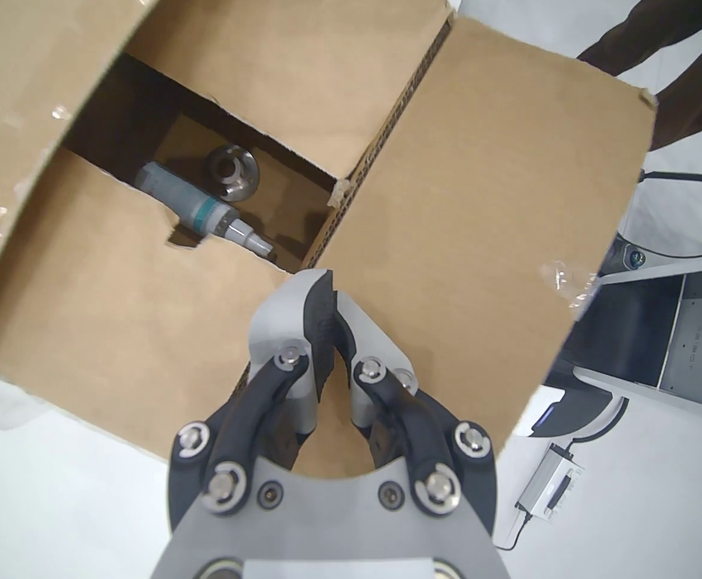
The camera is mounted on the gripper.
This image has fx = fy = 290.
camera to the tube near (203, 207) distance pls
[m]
0.247
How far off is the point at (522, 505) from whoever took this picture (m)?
0.998
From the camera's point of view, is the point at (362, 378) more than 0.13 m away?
no
